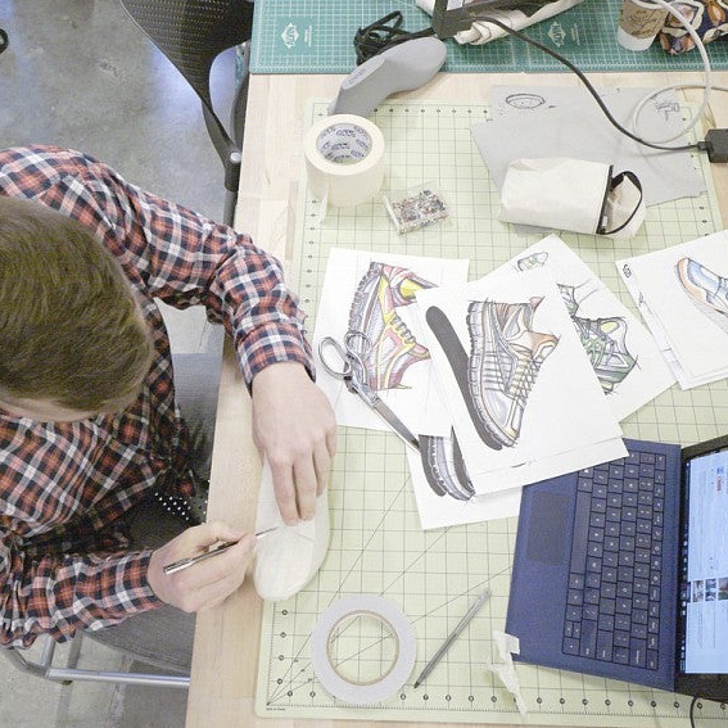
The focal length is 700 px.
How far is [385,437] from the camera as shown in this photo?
0.90m

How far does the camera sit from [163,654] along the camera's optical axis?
993 mm

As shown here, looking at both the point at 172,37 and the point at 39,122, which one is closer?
the point at 172,37

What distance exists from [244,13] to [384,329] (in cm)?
78

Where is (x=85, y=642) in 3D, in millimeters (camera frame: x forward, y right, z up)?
(1536, -611, -612)

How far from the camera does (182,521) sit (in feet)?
3.55

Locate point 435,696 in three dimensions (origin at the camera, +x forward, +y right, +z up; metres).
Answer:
(0.76, 0.08, -0.37)

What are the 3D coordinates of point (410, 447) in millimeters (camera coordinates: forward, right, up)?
(888, 59, -106)

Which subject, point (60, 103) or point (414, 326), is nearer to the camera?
point (414, 326)

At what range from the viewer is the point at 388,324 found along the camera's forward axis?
96cm

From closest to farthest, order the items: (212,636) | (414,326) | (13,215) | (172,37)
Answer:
(13,215) → (212,636) → (414,326) → (172,37)

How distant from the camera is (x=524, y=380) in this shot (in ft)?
3.01

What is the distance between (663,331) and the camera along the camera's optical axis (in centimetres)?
95

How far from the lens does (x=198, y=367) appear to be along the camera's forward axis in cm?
120

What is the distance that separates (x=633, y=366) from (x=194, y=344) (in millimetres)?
1244

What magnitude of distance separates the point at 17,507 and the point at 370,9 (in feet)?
3.20

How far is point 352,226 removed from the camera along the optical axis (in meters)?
1.04

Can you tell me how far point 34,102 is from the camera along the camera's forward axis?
2200mm

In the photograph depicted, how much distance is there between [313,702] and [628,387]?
1.81 feet

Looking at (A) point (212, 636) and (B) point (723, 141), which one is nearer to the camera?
(A) point (212, 636)

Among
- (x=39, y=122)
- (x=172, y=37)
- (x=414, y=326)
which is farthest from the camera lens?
(x=39, y=122)

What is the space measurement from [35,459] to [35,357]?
269mm

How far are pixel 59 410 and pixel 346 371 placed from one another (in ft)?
1.22
